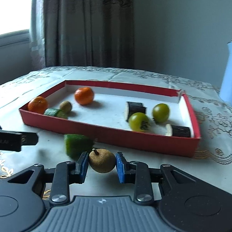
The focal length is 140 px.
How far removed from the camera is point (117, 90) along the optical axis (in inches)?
14.39

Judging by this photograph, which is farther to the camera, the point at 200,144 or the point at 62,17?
the point at 62,17

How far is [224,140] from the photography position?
0.741 feet

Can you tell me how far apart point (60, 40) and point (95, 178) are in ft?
2.93

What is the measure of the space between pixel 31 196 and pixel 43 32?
0.94 meters

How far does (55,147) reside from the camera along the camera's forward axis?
0.20m

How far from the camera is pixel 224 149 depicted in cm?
20.2

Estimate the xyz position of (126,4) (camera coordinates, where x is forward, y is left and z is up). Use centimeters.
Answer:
(108.0, -13.1, 105.0)

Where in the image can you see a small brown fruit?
(102,161)

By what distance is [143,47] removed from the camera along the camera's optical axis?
122.5 centimetres

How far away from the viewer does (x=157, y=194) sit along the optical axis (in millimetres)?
127

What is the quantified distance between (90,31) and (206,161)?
104.1 centimetres

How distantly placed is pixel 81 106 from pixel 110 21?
1.11 metres

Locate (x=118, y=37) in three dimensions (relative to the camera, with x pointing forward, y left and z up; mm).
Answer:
(1168, -33, 698)

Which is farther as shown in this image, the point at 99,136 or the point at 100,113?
the point at 100,113

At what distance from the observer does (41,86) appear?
0.46 meters

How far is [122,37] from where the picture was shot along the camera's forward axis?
1200mm

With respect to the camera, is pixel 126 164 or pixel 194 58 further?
pixel 194 58
